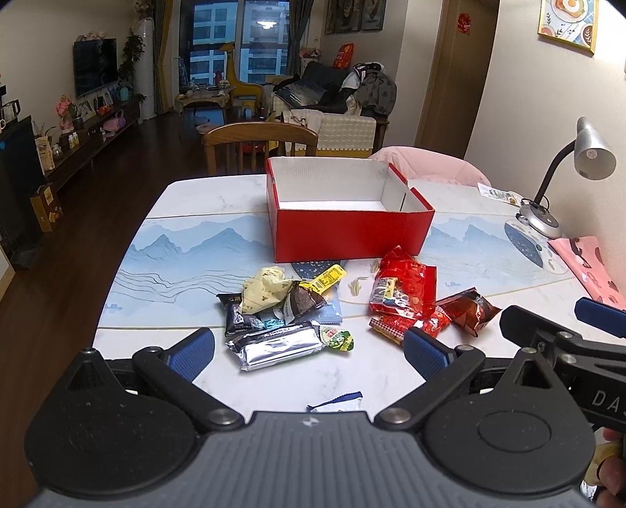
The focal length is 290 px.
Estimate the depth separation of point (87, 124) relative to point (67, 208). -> About 0.46m.
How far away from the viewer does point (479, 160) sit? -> About 1.21m.
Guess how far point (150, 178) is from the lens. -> About 2.26m.
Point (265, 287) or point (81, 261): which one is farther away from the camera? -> Point (81, 261).
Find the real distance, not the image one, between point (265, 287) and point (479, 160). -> About 1.34m.
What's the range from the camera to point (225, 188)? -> About 0.68m.
